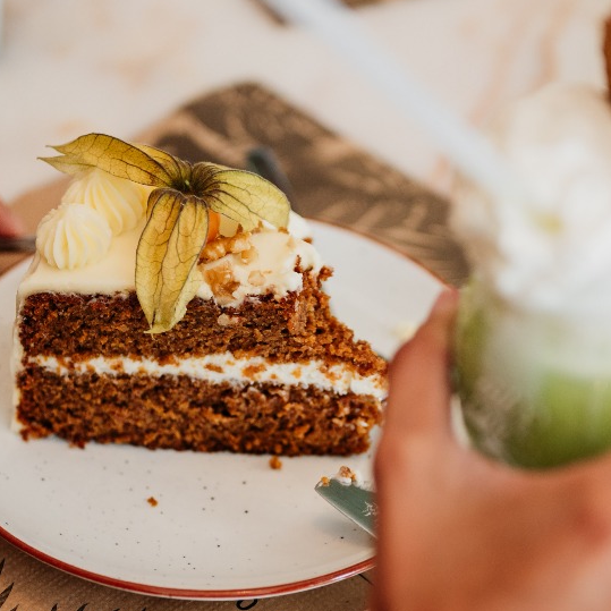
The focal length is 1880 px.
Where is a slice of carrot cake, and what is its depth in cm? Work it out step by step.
Position in the image: (185, 314)
Edge pixels: (40, 236), (379, 418)
Apparent span = √((379 − 40)² + (418 − 236)²) = 385 px
Real span ≈ 15.0 cm
Depth = focal length × real span ÷ apparent span = 1880 × 15.0 ÷ 385 = 73.2 cm
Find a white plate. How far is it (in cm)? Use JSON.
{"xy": [189, 490], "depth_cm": 71.1}
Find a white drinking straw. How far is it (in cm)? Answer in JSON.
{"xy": [336, 30], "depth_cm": 49.4}
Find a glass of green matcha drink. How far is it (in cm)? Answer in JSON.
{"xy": [599, 279], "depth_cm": 50.4}
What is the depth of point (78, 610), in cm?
66.0
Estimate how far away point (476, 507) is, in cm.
50.6
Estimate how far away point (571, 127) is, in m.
0.524
